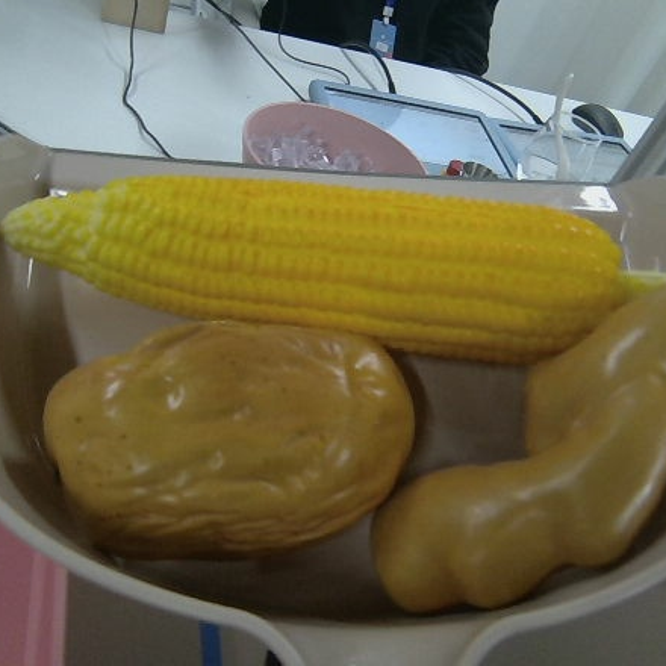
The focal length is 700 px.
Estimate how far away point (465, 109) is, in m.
1.143
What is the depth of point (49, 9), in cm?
101.0
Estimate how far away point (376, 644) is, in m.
0.136
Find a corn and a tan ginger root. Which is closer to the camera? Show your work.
Corn: at (429, 273), depth ≈ 17.4 cm
Tan ginger root: at (473, 536), depth ≈ 14.8 cm
Comparison: 14.8 < 17.4
Closer to the camera: tan ginger root
